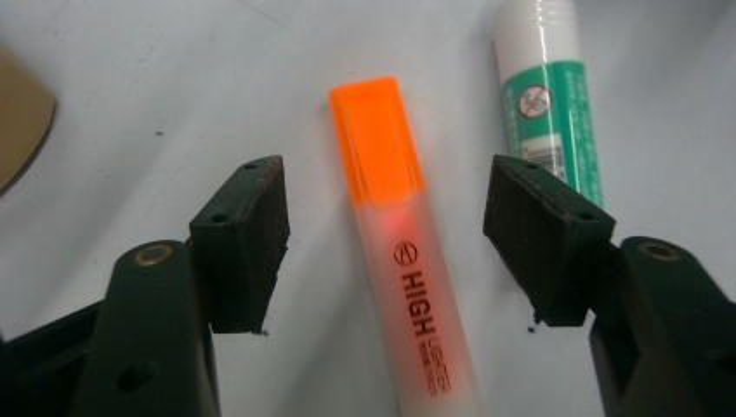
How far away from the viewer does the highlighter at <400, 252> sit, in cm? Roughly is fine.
12 centimetres
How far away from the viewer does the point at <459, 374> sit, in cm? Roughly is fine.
11 centimetres
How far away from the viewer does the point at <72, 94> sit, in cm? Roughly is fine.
13 centimetres
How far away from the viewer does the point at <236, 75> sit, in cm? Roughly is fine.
13 centimetres
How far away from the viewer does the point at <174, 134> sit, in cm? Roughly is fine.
13 centimetres
